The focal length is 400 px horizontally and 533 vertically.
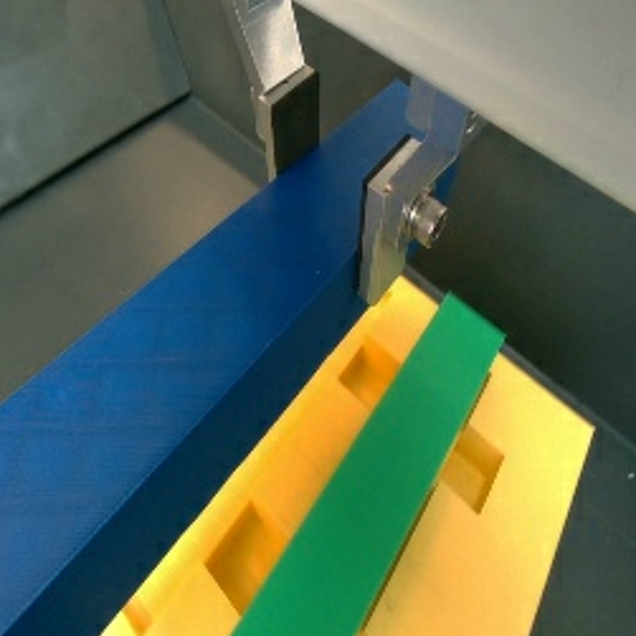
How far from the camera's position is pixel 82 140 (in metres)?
0.39

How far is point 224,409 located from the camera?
0.11m

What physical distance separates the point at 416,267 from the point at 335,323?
0.23 m

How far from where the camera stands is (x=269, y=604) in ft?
0.51

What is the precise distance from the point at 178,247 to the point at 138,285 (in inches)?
1.72

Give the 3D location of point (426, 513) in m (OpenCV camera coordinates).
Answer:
(0.055, 0.075, 0.201)

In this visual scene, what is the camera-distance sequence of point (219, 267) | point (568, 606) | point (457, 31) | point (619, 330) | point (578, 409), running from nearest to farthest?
point (457, 31) → point (219, 267) → point (568, 606) → point (619, 330) → point (578, 409)

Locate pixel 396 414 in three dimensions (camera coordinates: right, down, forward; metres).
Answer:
(0.039, 0.036, 0.196)

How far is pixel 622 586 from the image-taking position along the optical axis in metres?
0.24

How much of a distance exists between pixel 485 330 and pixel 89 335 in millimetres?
195

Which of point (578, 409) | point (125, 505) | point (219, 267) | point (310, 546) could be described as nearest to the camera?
point (125, 505)

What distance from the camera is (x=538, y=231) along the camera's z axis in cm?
27.9

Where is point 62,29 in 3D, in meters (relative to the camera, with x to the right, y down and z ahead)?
(-0.254, -0.215, 0.385)

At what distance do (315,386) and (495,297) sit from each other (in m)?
0.17

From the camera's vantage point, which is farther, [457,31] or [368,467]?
[368,467]

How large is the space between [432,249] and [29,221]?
361 mm

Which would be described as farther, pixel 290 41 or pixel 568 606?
pixel 568 606

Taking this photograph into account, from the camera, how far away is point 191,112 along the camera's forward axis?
1.463 feet

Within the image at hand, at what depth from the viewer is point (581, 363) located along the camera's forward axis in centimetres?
29.0

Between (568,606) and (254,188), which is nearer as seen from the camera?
(568,606)

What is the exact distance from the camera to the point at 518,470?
0.707 feet

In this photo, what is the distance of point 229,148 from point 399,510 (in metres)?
0.34

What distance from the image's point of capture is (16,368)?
0.28m
